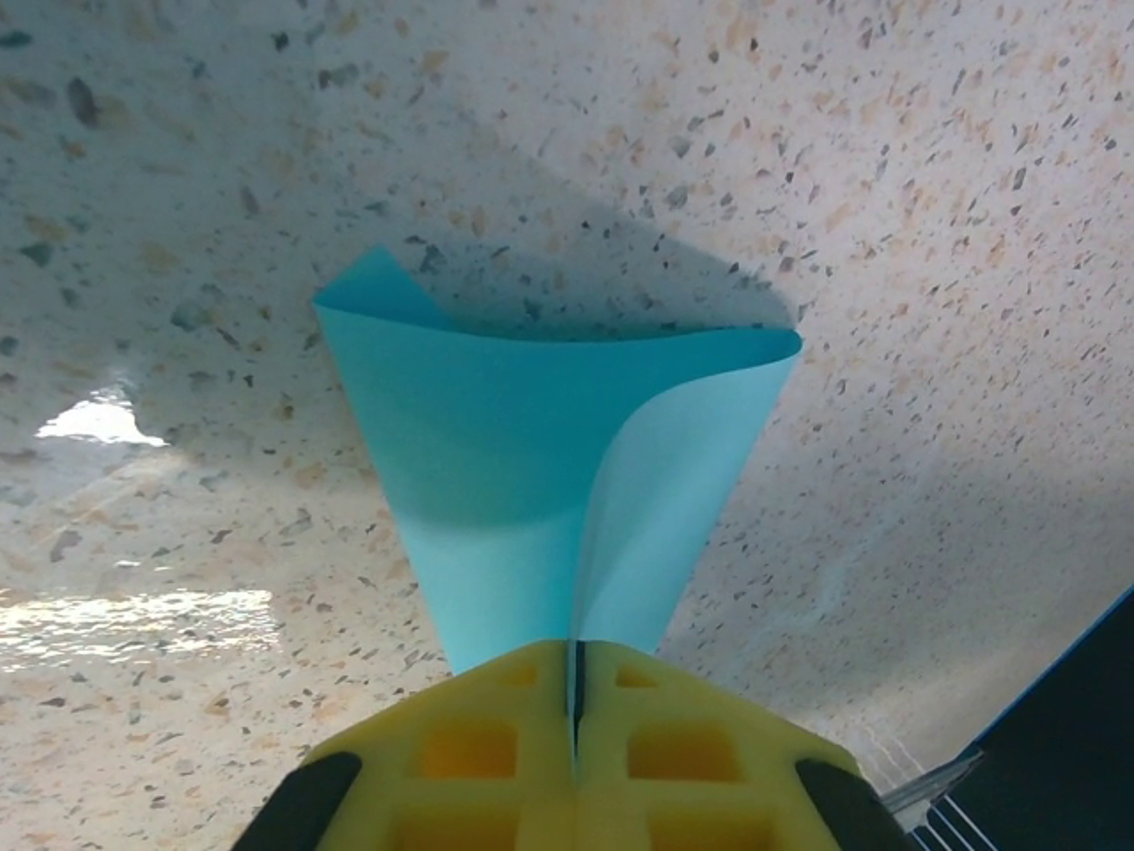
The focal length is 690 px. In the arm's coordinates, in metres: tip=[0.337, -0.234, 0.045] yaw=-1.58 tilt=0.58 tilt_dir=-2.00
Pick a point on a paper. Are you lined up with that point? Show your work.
Paper: pixel (557, 474)
Going straight down, the gripper lands at: (480, 527)
Gap right in the image ≈ 0.014 m
Gap up in the image ≈ 0.005 m
Image right, in the arm's axes = (cos(yaw), sin(yaw)) = (cos(-1.58), sin(-1.58)) = (-0.009, -1.000)
Image up, in the arm's axes = (-sin(yaw), cos(yaw)) = (1.000, -0.009)
Move = gap right · image right + gap up · image up = 0.014 · (-0.009, -1.000) + 0.005 · (1.000, -0.009) = (0.005, -0.014) m
New position = tip + move = (0.337, -0.234) + (0.005, -0.014) = (0.342, -0.248) m
Length of the move = √(0.005² + (-0.014)²) = 0.015 m
Lined up (within 0.02 m)? 0.015 < 0.02, so yes
